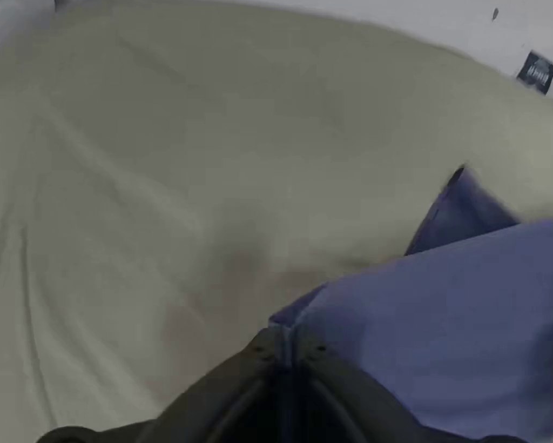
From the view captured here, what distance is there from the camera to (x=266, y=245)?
270 millimetres

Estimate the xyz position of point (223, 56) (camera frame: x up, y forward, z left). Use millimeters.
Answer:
(283, 473, 94)

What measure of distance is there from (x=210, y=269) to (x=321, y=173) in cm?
16.1

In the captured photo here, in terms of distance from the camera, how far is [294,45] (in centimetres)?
54.7

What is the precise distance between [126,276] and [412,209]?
0.295m

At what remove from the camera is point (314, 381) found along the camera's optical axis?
0.272ft

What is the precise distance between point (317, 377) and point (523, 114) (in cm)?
84.5

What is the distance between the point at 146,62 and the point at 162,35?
0.435ft

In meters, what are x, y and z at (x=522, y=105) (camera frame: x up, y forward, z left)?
(0.314, 0.621, -0.678)

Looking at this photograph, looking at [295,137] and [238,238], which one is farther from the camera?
[295,137]

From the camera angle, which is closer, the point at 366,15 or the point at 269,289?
the point at 269,289

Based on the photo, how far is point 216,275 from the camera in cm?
24.8

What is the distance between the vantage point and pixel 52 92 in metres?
0.367

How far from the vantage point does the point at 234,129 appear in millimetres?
355

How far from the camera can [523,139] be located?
1.614 feet

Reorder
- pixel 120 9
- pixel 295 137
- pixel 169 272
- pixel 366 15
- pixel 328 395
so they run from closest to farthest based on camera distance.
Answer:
pixel 328 395 < pixel 169 272 < pixel 295 137 < pixel 120 9 < pixel 366 15

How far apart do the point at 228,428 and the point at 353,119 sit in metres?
0.409

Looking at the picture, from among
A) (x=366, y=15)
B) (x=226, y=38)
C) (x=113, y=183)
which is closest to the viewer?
(x=113, y=183)

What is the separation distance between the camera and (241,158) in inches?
12.90

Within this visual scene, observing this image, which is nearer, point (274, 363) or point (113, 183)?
point (274, 363)

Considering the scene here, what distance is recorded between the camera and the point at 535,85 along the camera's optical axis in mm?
858

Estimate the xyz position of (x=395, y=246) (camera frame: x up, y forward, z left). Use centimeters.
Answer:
(-2.5, 28.7, -11.7)

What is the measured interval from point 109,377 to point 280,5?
3.449 ft
